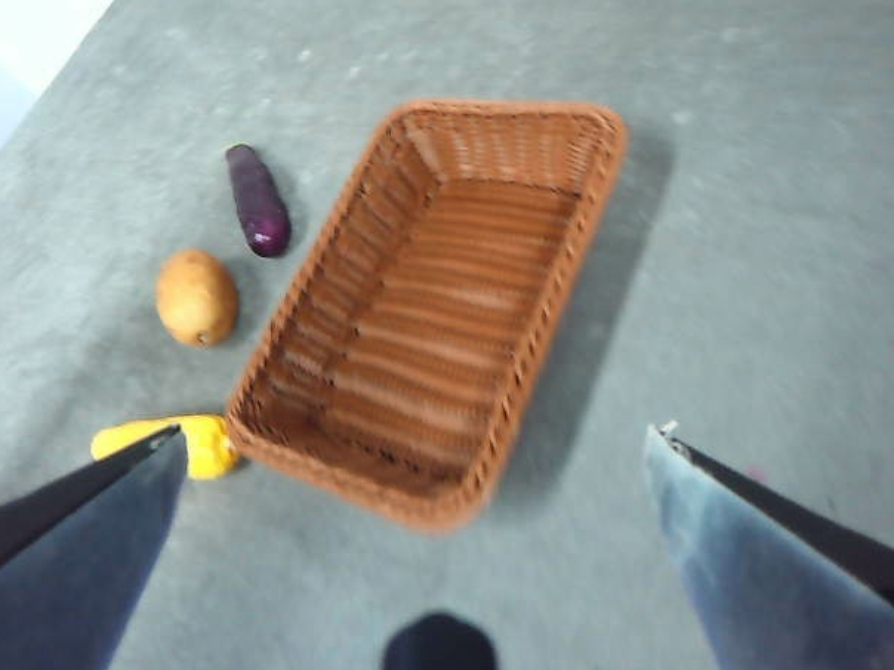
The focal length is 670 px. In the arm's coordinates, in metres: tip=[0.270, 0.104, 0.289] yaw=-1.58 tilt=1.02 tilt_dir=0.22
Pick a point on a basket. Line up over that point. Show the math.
Basket: at (385, 386)
Where the gripper would land: (609, 648)
Error right in the image ≈ -0.125 m
Error up in the image ≈ 0.163 m
Image right, in the arm's axes = (cos(yaw), sin(yaw)) = (cos(-1.58), sin(-1.58)) = (-0.009, -1.000)
Image up, in the arm's axes = (-sin(yaw), cos(yaw)) = (1.000, -0.009)
Move = error right * image right + error up * image up = -0.125 * (-0.009, -1.000) + 0.163 * (1.000, -0.009) = (0.164, 0.124) m
New position = tip + move = (0.270, 0.104) + (0.164, 0.124) = (0.434, 0.228) m
Distance to move = sqrt(0.164^2 + 0.124^2) = 0.206 m
Already lined up (within 0.02 m)? 0.206 >= 0.02, so no
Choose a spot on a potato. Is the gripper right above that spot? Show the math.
Potato: at (199, 300)
Where the gripper would land: (609, 648)
Error right in the image ≈ -0.262 m
Error up in the image ≈ 0.238 m
Image right, in the arm's axes = (cos(yaw), sin(yaw)) = (cos(-1.58), sin(-1.58)) = (-0.009, -1.000)
Image up, in the arm's axes = (-sin(yaw), cos(yaw)) = (1.000, -0.009)
Move = error right * image right + error up * image up = -0.262 * (-0.009, -1.000) + 0.238 * (1.000, -0.009) = (0.240, 0.260) m
New position = tip + move = (0.270, 0.104) + (0.240, 0.260) = (0.510, 0.364) m
Distance to move = sqrt(0.240^2 + 0.260^2) = 0.354 m
Lined up (within 0.02 m)? 0.354 >= 0.02, so no
